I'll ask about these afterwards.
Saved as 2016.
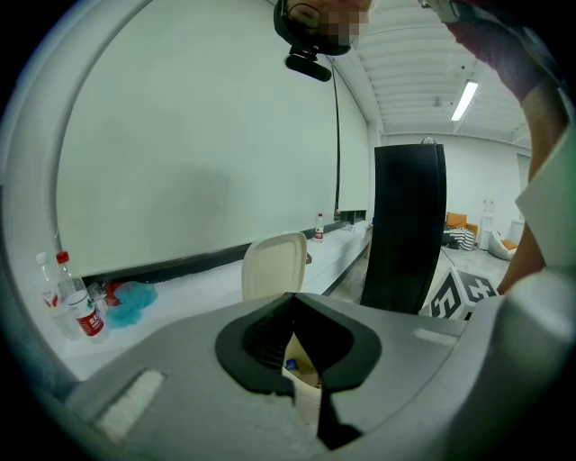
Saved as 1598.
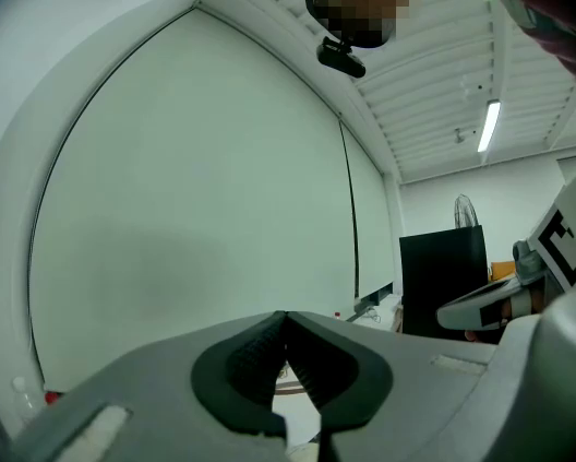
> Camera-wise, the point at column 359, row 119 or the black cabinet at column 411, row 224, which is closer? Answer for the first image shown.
black cabinet at column 411, row 224
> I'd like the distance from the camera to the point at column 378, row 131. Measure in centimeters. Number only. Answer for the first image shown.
217.1
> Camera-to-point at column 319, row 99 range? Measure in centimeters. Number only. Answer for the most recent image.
139.2
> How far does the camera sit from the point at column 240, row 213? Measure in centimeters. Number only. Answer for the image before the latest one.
57.0
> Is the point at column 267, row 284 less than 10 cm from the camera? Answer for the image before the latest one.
no
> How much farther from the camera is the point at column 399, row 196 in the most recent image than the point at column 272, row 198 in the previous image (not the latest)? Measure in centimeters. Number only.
221.0
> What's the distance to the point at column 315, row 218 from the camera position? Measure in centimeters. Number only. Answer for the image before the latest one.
104.5
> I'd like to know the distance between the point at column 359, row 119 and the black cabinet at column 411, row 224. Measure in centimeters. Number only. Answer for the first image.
215.8
